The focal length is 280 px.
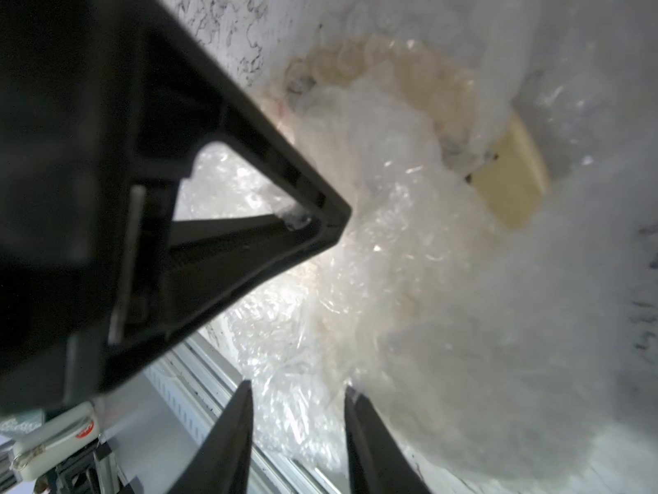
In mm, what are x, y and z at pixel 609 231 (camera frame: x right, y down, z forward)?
(85, -4, 94)

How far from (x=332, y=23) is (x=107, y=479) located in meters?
0.903

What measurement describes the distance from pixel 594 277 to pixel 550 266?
11 mm

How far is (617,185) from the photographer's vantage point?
0.299 feet

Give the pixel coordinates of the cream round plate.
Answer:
(513, 183)

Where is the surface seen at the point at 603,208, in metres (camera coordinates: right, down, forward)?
(0.082, -0.011, 0.094)

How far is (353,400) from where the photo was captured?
0.085 meters

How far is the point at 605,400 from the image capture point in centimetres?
10.4

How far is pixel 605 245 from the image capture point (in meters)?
0.095

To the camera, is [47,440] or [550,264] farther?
[47,440]

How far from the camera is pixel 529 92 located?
0.313 feet

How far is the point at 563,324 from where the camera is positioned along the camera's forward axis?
0.103 metres

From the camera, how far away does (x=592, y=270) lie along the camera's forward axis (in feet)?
0.321

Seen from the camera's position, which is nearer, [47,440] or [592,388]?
[592,388]

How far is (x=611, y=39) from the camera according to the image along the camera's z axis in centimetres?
8.5

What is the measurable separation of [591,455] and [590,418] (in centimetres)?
1.4

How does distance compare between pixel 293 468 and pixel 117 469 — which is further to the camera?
pixel 117 469

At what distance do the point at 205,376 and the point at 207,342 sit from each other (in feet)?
0.136
